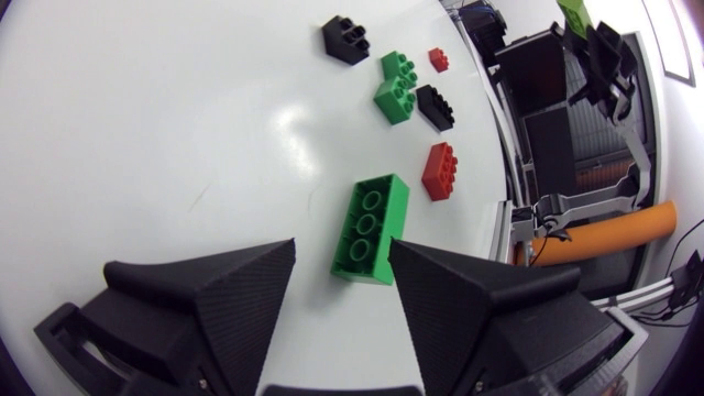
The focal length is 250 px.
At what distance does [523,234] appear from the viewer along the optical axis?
462mm

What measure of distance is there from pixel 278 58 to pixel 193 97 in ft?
0.211

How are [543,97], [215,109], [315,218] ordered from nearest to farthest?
[215,109] < [315,218] < [543,97]

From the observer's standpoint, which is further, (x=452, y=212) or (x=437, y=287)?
(x=452, y=212)

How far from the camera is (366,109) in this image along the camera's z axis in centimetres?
19.7

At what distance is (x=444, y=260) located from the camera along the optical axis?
6.8 centimetres

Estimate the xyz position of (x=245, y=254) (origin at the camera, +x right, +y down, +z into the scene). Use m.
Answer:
(-0.030, 0.024, 0.073)

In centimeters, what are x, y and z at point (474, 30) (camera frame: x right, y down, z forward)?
(75.3, -83.3, 107.1)

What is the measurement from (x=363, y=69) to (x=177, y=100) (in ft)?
0.529

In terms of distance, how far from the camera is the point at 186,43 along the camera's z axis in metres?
0.099

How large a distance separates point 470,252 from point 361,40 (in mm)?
321

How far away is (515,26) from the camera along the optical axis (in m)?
1.352

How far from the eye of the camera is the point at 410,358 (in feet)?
0.594

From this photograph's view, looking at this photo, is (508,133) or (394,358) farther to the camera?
(508,133)

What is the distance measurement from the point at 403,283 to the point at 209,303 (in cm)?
7.3

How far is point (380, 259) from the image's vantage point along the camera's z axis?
130mm

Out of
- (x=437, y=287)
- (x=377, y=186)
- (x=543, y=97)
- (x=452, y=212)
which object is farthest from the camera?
(x=543, y=97)

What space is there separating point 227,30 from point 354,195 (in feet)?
0.436

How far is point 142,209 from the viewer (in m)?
0.077

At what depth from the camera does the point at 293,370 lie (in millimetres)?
105

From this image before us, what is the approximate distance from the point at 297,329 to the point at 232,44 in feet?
0.534

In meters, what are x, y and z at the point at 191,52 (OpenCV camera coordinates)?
(-0.077, -0.066, 0.101)

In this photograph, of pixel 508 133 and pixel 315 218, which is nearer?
pixel 315 218
